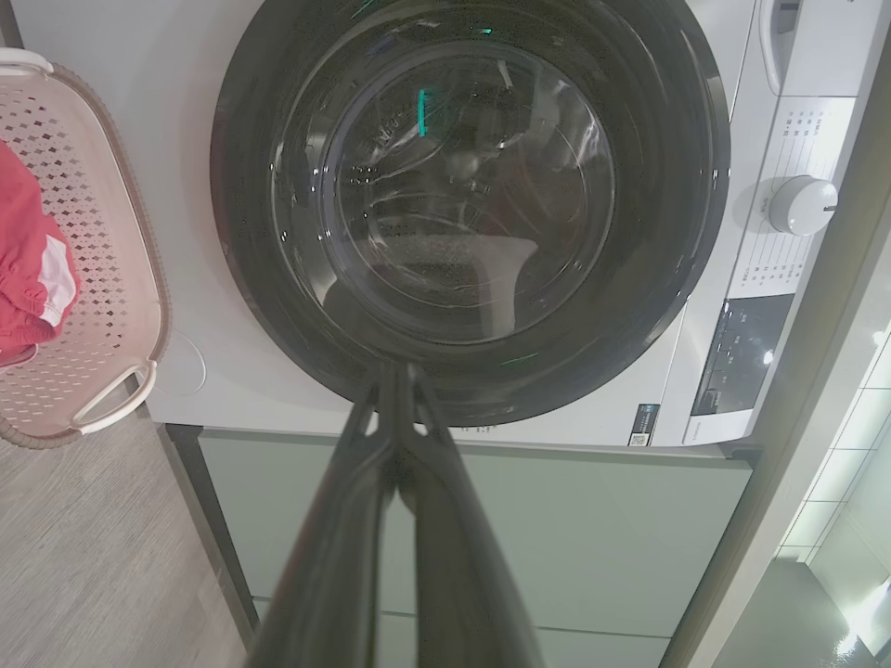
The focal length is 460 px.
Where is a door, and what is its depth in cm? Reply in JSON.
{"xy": [467, 196], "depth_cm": 50.0}
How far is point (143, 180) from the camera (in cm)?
50.3
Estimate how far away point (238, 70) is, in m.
0.412
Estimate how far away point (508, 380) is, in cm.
53.5
